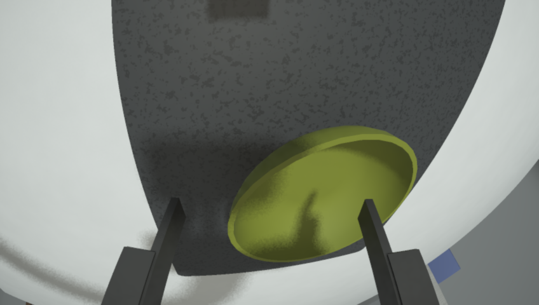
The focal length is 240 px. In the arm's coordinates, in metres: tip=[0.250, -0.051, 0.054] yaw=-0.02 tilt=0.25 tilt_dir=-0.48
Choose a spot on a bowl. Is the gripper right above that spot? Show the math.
Bowl: pixel (319, 192)
Where the gripper would land: (261, 169)
Gap right in the picture ≈ 0.041 m
Gap up in the picture ≈ -0.042 m
Picture right, in the arm's axes = (cos(yaw), sin(yaw)) = (cos(-0.02), sin(-0.02)) = (1.000, -0.020)
Picture up, in the arm's axes = (-sin(yaw), cos(yaw)) = (0.020, 1.000)
Move = gap right * picture right + gap up * picture up = 0.041 * (1.000, -0.020) + (-0.042) * (0.020, 1.000) = (0.040, -0.043) m
Goal = tip + move = (0.250, -0.051) + (0.040, -0.043) = (0.290, -0.094) m
Distance to move = sqrt(0.040^2 + (-0.043)^2) = 0.059 m
Lined up (within 0.02 m)? 0.059 >= 0.02, so no
